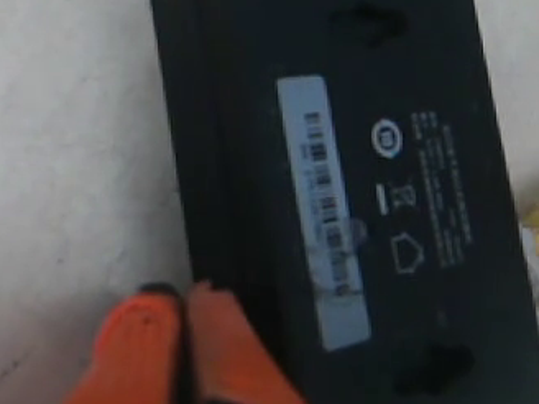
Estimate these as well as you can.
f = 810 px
distance gripper fingertips→the black network box seen at (230, 165) in m? 0.028 m
